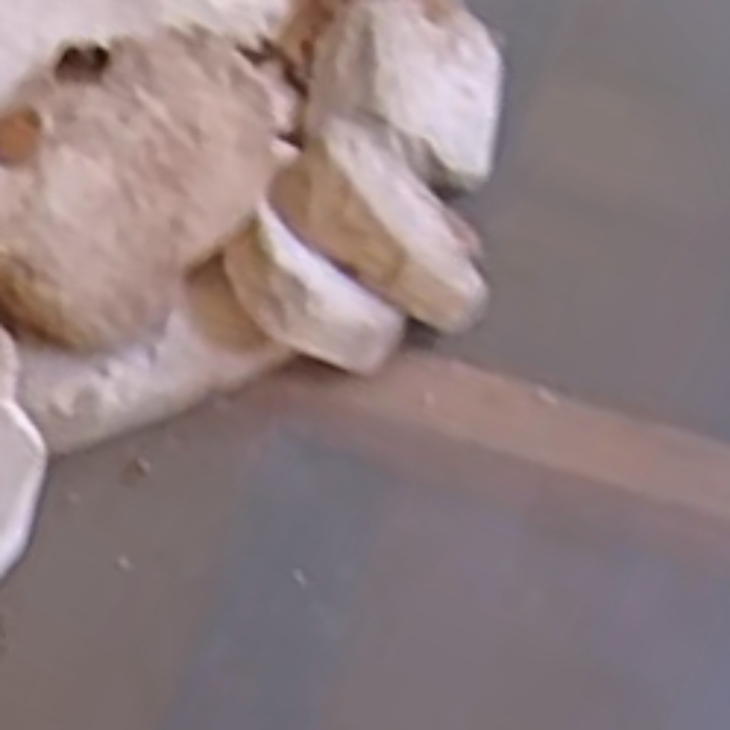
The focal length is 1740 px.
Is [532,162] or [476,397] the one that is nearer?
[476,397]

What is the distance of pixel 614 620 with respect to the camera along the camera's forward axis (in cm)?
42.3

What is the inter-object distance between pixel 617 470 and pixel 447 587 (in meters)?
0.056

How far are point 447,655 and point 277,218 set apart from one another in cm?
11.6

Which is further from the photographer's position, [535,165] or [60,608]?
[535,165]

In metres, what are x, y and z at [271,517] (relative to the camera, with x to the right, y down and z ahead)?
(-0.023, 0.038, 0.429)

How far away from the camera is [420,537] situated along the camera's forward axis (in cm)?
43.0

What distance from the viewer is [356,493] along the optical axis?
1.426ft

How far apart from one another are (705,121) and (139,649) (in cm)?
29.3

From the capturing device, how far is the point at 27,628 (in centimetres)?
41.4

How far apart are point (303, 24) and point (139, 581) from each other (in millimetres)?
177

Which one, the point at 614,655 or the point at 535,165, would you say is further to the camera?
the point at 535,165

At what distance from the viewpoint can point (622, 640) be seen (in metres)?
0.421

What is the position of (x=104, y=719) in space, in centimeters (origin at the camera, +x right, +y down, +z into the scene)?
(-6.2, 8.4, 40.9)

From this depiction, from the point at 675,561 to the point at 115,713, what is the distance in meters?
0.143

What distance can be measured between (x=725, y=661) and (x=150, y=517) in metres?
0.145

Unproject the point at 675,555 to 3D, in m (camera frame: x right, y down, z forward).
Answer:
(0.077, 0.048, 0.433)

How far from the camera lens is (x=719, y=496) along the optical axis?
442 millimetres

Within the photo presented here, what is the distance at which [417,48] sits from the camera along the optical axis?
49.9 cm

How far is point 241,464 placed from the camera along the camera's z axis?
43.7cm

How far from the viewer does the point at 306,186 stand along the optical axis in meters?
0.443
